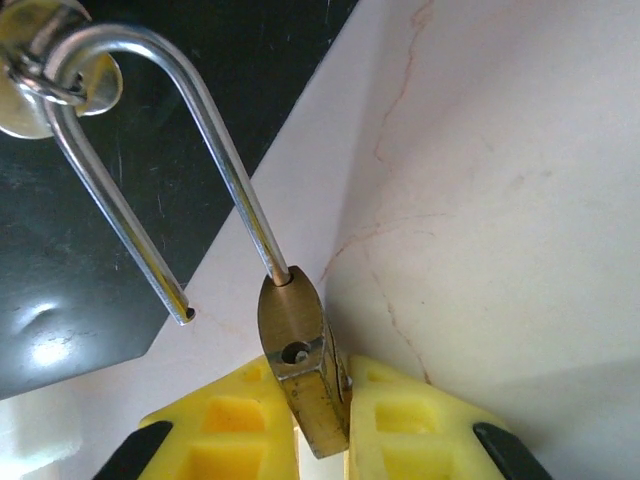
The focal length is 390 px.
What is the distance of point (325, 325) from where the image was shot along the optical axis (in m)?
0.077

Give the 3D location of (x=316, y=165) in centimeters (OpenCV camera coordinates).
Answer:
(0.0, -1.9, 10.0)

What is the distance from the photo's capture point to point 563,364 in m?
0.069

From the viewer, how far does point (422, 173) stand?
0.271 feet

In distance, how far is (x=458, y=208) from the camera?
7.9cm

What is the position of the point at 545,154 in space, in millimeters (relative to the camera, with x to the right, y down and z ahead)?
(40, -15, 69)

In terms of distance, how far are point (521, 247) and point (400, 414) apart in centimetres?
3.8

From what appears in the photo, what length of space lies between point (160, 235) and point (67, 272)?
24mm

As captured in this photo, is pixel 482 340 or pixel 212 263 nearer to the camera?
pixel 482 340

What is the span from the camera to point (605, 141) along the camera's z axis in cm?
6.3

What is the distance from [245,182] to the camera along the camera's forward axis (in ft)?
0.235

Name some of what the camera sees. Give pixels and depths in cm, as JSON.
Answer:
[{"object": "padlock", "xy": [301, 371], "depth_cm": 7.0}]

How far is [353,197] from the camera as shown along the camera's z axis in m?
0.093

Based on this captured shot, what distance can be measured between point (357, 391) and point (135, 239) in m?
0.049

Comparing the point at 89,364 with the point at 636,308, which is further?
the point at 89,364

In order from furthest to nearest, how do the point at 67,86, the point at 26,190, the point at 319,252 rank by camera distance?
the point at 319,252 → the point at 26,190 → the point at 67,86

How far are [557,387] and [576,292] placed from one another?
0.058 feet

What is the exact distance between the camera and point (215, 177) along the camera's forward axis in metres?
0.104
